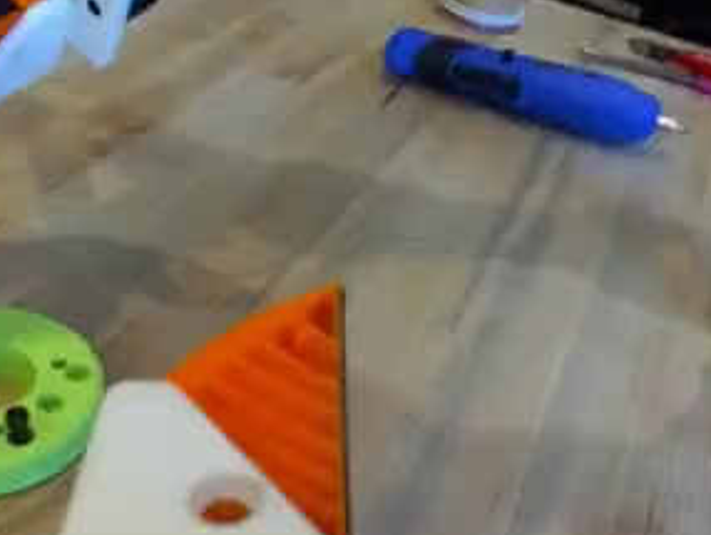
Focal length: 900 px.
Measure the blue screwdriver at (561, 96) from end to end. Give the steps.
Real span: about 23.7 cm
Edge pixels: (386, 42), (674, 131)
Span in the image = sqrt((674 - 386)^2 + (131 - 42)^2) = 301 px
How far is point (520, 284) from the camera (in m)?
0.500
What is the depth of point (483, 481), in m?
0.379
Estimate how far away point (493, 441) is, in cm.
40.0
